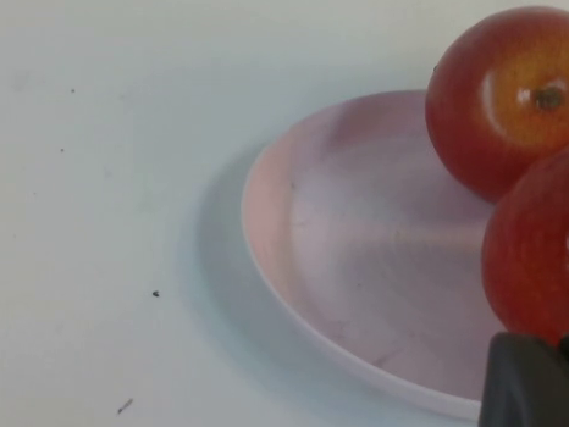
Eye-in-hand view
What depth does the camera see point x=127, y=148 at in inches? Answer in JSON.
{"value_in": 13.9}
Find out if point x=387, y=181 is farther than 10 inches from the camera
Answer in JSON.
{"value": true}
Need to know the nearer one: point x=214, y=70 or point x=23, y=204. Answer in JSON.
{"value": "point x=23, y=204"}
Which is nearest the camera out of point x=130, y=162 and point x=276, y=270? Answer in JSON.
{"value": "point x=276, y=270"}
